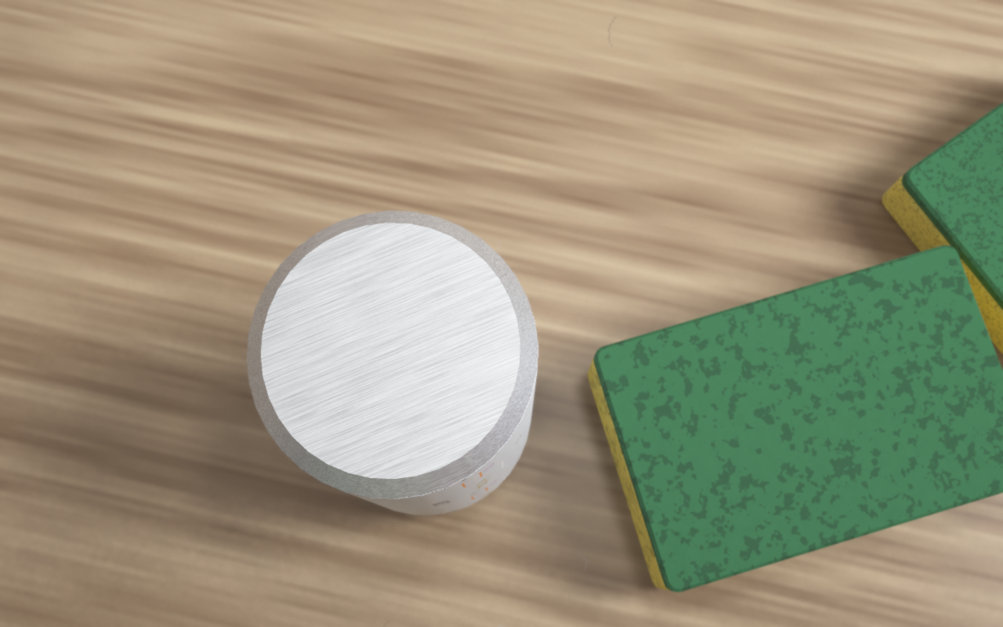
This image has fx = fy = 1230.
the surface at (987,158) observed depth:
0.380 metres
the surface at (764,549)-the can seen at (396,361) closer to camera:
the can seen at (396,361)
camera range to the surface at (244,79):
0.416 metres
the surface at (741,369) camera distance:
0.358 metres
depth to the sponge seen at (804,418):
0.355 metres
